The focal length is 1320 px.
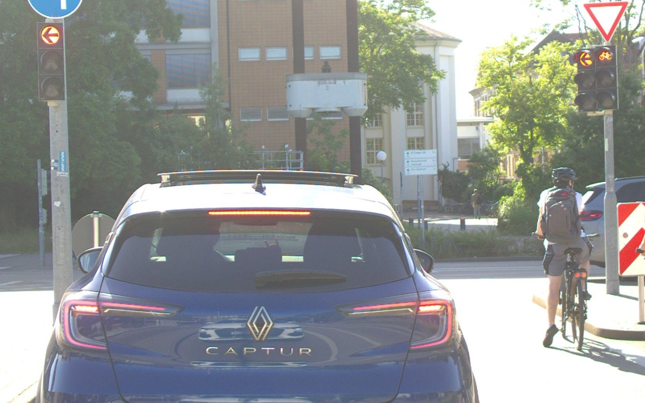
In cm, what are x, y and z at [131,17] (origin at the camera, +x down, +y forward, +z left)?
(-823, 5929, 857)

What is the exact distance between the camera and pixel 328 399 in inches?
192

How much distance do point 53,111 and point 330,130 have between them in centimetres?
1915

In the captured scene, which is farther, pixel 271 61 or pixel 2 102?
pixel 271 61

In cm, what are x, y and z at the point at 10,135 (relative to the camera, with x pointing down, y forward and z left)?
(-250, 5056, 1195)

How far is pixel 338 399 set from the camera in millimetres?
4847

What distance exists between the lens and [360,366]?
493cm

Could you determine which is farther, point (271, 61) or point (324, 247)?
point (271, 61)

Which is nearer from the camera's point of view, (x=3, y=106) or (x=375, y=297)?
(x=375, y=297)

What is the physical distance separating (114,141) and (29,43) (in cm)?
521

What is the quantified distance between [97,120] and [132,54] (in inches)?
153

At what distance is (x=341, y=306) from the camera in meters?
4.92

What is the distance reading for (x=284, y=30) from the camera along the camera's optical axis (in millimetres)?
79478

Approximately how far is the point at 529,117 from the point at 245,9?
18114mm

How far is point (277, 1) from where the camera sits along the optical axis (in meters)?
79.5

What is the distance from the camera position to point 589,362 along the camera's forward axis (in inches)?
467

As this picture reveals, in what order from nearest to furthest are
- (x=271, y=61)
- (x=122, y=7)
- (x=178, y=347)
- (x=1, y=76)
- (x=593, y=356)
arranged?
(x=178, y=347)
(x=593, y=356)
(x=1, y=76)
(x=122, y=7)
(x=271, y=61)

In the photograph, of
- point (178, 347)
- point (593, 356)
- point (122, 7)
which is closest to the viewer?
point (178, 347)

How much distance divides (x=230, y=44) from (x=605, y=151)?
43604 millimetres

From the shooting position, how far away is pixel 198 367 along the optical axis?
4.86 metres

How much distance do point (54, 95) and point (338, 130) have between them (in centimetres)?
1836

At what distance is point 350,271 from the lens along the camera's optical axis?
497 centimetres

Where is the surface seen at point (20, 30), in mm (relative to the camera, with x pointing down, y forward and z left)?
(-6482, 50332, 11522)
